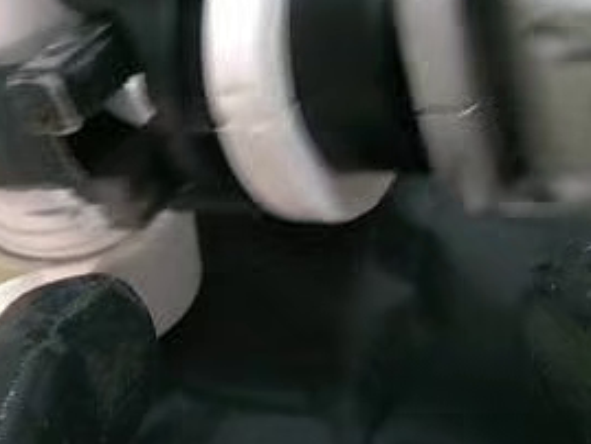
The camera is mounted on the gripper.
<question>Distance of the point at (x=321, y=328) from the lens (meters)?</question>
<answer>About 0.221 m</answer>
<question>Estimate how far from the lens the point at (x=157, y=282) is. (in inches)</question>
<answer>About 8.1 in</answer>
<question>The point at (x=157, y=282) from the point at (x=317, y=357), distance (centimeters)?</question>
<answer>About 4.2 cm</answer>
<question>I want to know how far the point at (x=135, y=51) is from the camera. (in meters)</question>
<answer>About 0.147 m</answer>
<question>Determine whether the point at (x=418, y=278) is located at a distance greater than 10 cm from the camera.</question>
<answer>Yes</answer>
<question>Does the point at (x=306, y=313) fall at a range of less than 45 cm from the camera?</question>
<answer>Yes</answer>
